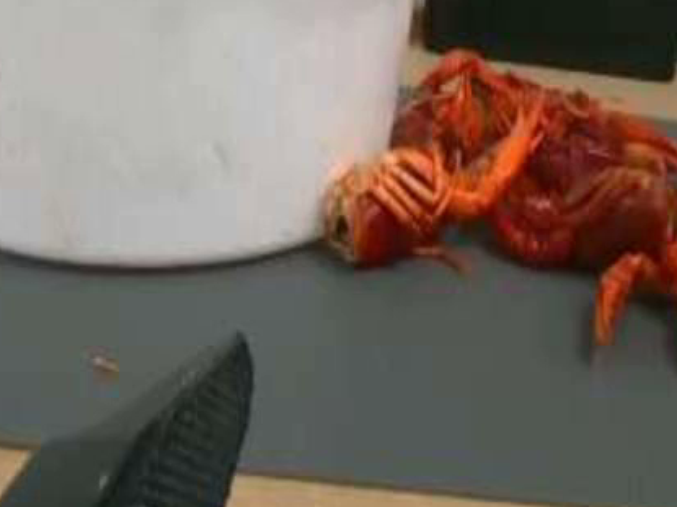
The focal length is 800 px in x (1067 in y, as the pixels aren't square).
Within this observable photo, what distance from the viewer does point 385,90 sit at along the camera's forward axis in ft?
1.05

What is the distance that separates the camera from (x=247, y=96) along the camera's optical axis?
0.914 ft

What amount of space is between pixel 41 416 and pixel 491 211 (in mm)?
176

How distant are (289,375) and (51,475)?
15.2 centimetres

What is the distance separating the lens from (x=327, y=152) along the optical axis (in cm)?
30.5

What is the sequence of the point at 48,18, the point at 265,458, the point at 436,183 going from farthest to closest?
the point at 436,183
the point at 48,18
the point at 265,458

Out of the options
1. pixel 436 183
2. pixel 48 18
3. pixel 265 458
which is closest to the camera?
pixel 265 458

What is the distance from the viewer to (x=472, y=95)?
17.12 inches

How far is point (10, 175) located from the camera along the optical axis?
290 mm

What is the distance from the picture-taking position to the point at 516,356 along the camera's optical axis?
0.835 feet

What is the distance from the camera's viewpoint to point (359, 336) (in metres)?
0.27

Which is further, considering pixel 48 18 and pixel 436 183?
pixel 436 183

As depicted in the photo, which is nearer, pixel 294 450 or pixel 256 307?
pixel 294 450

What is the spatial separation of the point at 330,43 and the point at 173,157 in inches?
2.36

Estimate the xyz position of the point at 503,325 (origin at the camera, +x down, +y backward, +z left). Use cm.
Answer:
(1.9, -27.4, -5.8)

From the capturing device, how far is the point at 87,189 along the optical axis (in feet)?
0.94

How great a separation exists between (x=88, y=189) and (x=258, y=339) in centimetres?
7.1

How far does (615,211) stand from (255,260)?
138mm

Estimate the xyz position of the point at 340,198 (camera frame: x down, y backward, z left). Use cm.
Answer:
(-1.6, -30.6, -0.2)

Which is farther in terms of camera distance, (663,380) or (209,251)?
(209,251)

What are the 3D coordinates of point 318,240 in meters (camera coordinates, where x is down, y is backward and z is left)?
(-0.004, -0.326, 0.006)

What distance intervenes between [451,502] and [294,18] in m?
0.14

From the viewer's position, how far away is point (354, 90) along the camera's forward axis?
0.989 ft
